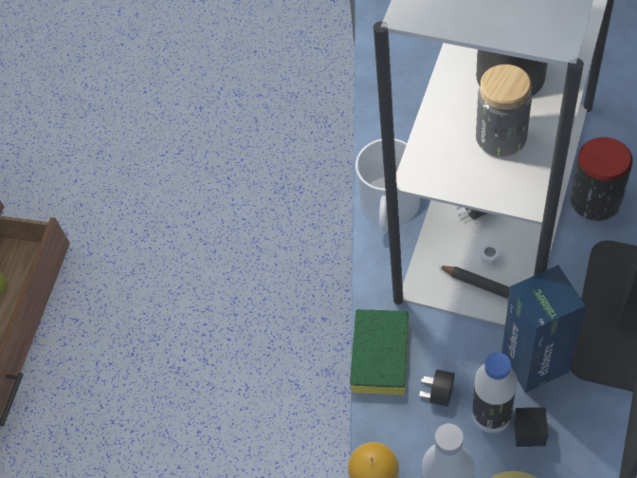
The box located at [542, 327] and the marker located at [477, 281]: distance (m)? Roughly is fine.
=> about 0.2m
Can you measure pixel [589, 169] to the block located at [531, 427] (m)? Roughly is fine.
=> about 0.4m
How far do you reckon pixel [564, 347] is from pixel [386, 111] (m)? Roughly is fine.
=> about 0.4m
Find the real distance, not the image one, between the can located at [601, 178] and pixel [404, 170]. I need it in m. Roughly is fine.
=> about 0.3m
